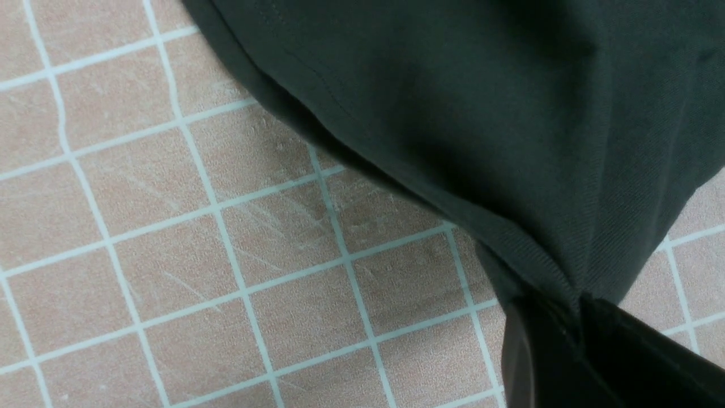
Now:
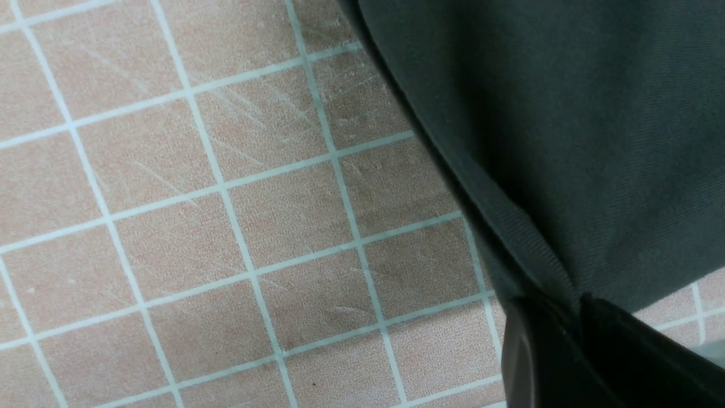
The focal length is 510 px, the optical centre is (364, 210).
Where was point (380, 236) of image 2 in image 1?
[392, 334]
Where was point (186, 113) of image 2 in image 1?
[212, 226]
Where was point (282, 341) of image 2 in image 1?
out of view
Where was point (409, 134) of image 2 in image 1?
[416, 236]
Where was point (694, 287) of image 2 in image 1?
hidden
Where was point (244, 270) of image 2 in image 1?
[264, 371]
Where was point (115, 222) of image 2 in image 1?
[145, 329]
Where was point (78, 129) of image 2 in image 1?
[114, 245]
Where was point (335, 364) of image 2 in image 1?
out of view
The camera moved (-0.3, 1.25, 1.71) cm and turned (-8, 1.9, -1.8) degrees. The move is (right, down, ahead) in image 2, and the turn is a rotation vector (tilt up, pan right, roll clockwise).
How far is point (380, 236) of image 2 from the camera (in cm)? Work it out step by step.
In image 1: (392, 334)
Lens distortion: small
Without the rotation = (392, 334) rotated by (8, -1.9, 1.8) degrees = (372, 261)
Disparity in y = 261 − 236 = 25 px
Pixels from centre = 261 − 210 = 51 px
Depth = (focal length × move down − pixels from centre × move ahead) ÷ disparity = (510 × 1.25 − 51 × 1.71) ÷ 25 = (637.5 − 87.21) ÷ 25 = 550.29 ÷ 25 = 22.0 cm
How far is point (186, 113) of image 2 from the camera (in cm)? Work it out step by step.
In image 1: (212, 226)
Lens distortion: small
Without the rotation = (212, 226) rotated by (8, -1.9, 1.8) degrees = (193, 149)
Disparity in y = 149 − 113 = 36 px
Pixels from centre = 149 − 210 = -61 px
Depth = (focal length × move down − pixels from centre × move ahead) ÷ disparity = (510 × 1.25 − (-61) × 1.71) ÷ 36 = (637.5 − (-104.31)) ÷ 36 = 741.81 ÷ 36 = 20.6 cm
